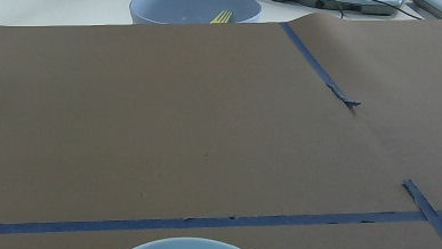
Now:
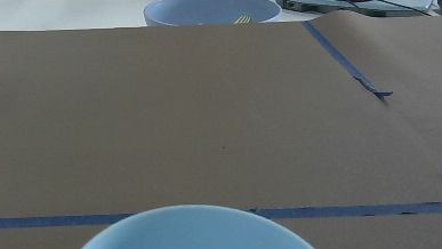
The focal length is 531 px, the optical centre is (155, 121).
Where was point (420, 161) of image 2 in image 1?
[381, 171]
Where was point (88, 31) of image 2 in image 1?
[76, 28]
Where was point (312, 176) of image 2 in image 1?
[284, 185]
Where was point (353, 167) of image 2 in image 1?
[321, 176]
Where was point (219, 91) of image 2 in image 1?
[202, 97]
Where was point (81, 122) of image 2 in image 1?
[74, 127]
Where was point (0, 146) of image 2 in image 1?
[0, 151]
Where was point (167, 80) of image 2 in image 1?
[153, 84]
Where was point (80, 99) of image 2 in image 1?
[72, 103]
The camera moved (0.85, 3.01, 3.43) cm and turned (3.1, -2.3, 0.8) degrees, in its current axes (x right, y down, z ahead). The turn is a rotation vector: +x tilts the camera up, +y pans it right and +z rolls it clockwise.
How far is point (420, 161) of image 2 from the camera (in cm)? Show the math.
Same point in image 1: (381, 171)
Lens distortion: small
Corrected for the turn = (381, 171) rotated by (-3.1, 2.3, -0.8) degrees = (409, 198)
Parallax in y = 198 - 161 = 37 px
Pixels from centre = 198 - 121 = 77 px
Depth = (focal length × move down - pixels from centre × move ahead) / parallax = (531 × 3.01 - 77 × 3.43) / 37 = (1598.31 - 264.11) / 37 = 1334.2 / 37 = 36.1 cm
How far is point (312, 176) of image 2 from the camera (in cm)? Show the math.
Same point in image 1: (284, 185)
Lens distortion: small
Corrected for the turn = (284, 185) rotated by (-3.1, 2.3, -0.8) degrees = (309, 213)
Parallax in y = 213 - 176 = 37 px
Pixels from centre = 213 - 121 = 92 px
Depth = (focal length × move down - pixels from centre × move ahead) / parallax = (531 × 3.01 - 92 × 3.43) / 37 = (1598.31 - 315.56) / 37 = 1282.75 / 37 = 34.7 cm
